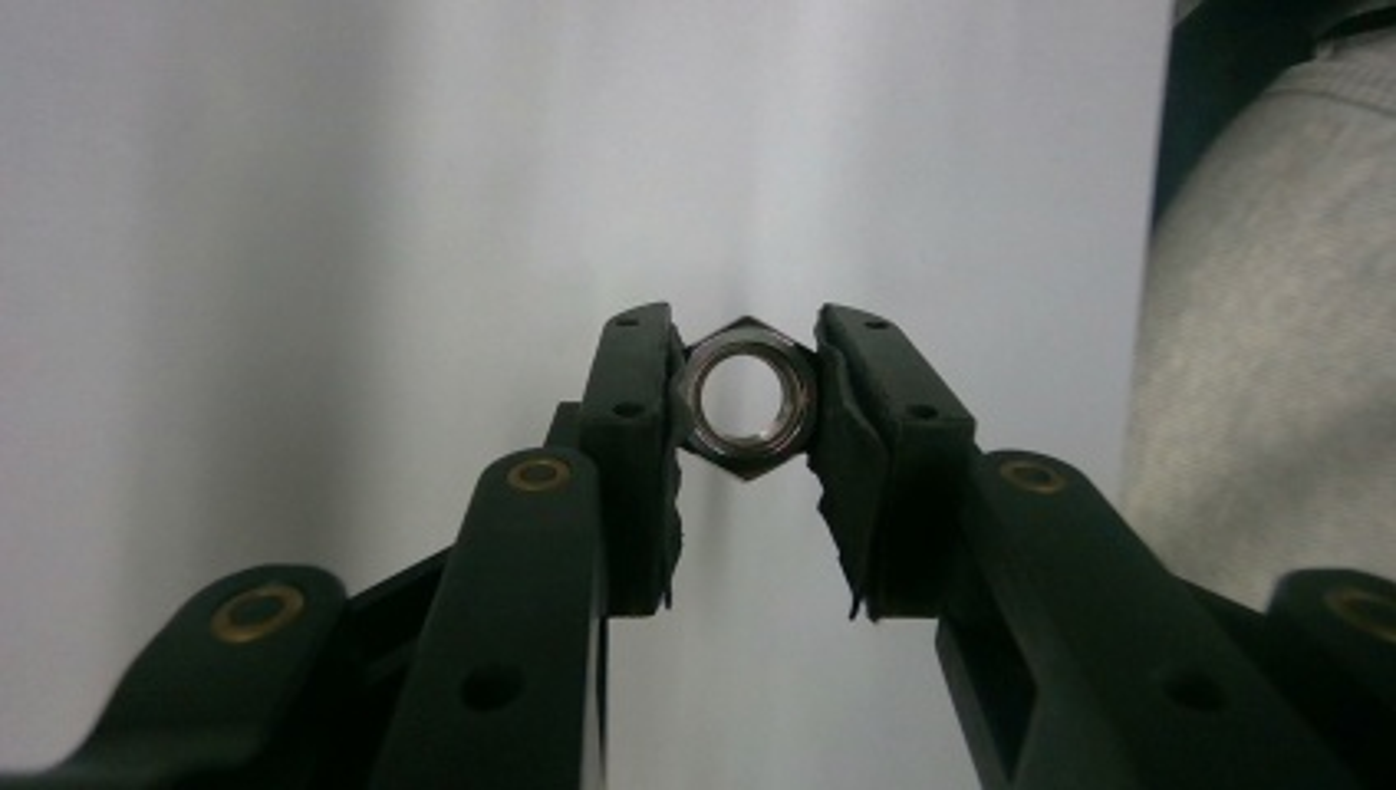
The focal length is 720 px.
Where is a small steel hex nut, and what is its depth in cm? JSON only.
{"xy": [752, 452], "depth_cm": 10.2}
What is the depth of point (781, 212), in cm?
14.1
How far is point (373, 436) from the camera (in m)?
0.136
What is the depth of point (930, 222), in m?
0.144
